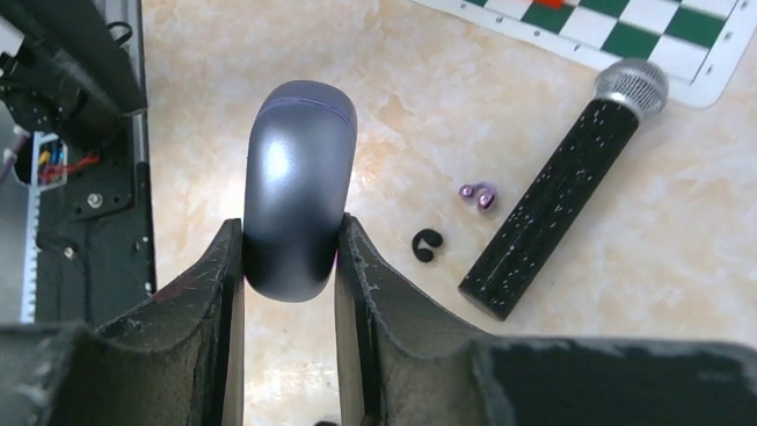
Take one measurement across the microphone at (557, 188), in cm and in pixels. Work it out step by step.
Physical size: about 22.5 cm
Edge pixels: (473, 302), (651, 63)
Size in the image = sqrt((651 - 473)^2 + (302 - 63)^2) = 298 px
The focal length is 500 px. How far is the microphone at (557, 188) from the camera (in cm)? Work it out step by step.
Depth = focal length * physical size / size in the image = 500 * 22.5 / 298 = 37.8 cm
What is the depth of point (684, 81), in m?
0.410
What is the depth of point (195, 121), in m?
0.510
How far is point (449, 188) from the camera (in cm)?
42.0
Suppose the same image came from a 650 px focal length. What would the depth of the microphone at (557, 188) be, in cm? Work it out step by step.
Depth = focal length * physical size / size in the image = 650 * 22.5 / 298 = 49.1 cm
